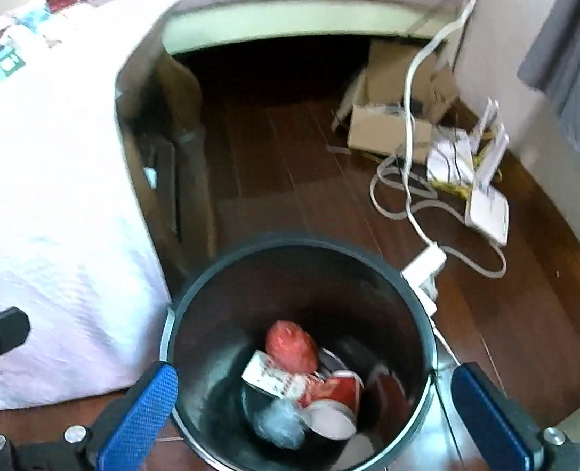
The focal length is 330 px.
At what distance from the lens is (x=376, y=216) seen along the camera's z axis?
0.66 m

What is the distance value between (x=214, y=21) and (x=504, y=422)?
0.80m

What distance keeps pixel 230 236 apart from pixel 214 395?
1.101 feet

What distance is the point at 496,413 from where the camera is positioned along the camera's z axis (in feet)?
0.22

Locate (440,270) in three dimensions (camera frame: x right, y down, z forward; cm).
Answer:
(26.1, 5.7, 52.5)

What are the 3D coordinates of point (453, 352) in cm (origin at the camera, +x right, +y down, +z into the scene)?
(28.0, 19.7, 48.3)

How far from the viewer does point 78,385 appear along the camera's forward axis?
0.39 meters

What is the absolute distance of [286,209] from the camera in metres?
0.68

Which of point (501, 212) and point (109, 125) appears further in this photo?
point (501, 212)

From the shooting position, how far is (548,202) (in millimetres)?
601

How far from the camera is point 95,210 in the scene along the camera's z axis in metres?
0.20

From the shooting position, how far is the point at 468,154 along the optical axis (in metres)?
0.73

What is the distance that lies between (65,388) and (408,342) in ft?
1.67

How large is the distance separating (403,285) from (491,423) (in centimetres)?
23.0

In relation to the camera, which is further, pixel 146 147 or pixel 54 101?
pixel 146 147

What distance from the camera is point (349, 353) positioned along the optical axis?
431mm

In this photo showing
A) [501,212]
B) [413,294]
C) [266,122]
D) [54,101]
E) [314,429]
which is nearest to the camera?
[54,101]
